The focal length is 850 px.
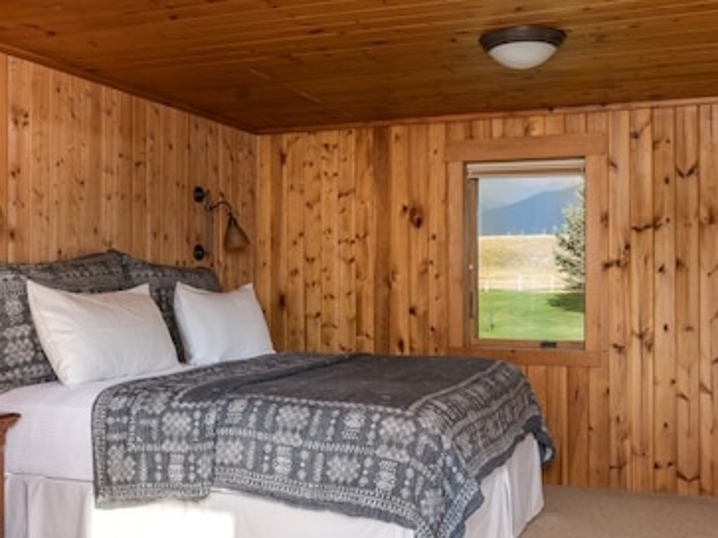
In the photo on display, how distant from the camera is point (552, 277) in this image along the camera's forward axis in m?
5.14

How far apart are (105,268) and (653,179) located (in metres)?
2.96

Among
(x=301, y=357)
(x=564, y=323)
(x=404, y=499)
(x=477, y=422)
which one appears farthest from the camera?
(x=564, y=323)

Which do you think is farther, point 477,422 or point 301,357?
point 301,357

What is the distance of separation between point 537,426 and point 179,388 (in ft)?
6.08

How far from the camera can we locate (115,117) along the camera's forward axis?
168 inches

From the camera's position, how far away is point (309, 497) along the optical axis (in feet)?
8.89

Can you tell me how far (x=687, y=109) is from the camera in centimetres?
464

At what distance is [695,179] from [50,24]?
3.34m

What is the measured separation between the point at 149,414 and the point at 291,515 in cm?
61

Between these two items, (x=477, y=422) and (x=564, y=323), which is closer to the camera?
(x=477, y=422)

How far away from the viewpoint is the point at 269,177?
18.3ft

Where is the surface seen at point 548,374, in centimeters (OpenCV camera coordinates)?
(110, 61, 489)

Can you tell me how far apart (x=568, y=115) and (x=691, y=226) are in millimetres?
927

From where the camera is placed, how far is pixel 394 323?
5251 mm

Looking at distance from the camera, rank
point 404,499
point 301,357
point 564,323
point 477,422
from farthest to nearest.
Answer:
point 564,323 > point 301,357 > point 477,422 > point 404,499

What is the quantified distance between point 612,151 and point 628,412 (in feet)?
4.84

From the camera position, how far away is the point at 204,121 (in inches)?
197

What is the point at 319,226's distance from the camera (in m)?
5.45

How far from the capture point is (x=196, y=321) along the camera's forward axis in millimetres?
3961

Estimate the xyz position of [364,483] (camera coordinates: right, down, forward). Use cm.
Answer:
(2, 67, 264)

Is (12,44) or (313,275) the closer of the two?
(12,44)

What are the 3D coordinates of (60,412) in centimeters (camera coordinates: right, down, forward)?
(-108, 52, 308)
